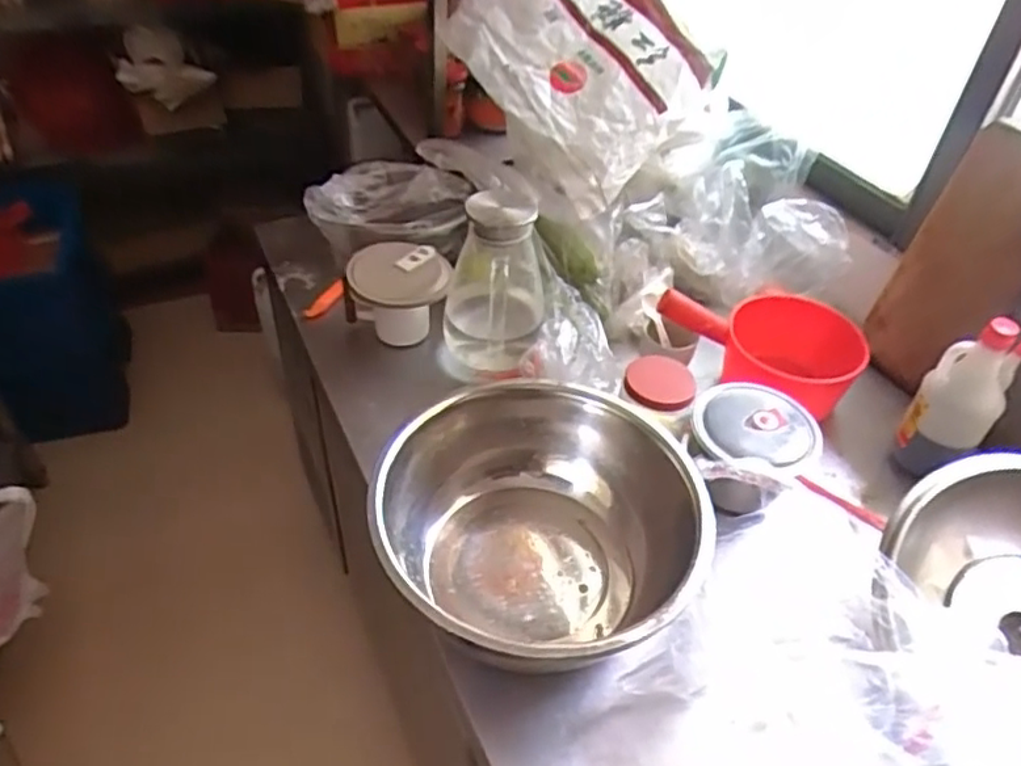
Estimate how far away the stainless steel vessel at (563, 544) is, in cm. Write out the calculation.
Edge pixels: (368, 526), (717, 526)
Actual span: about 36.4 cm
Span in the image = 717 - 368 = 349 px
Focal length: about 750 px
Depth = focal length * actual span / span in the image = 750 * 36.4 / 349 = 78.2 cm
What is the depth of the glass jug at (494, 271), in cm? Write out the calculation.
Edge pixels: (521, 191), (483, 375)
Actual span: about 25.4 cm
Span in the image = sqrt((521 - 483)^2 + (375 - 191)^2) = 188 px
Depth = focal length * actual span / span in the image = 750 * 25.4 / 188 = 101.3 cm
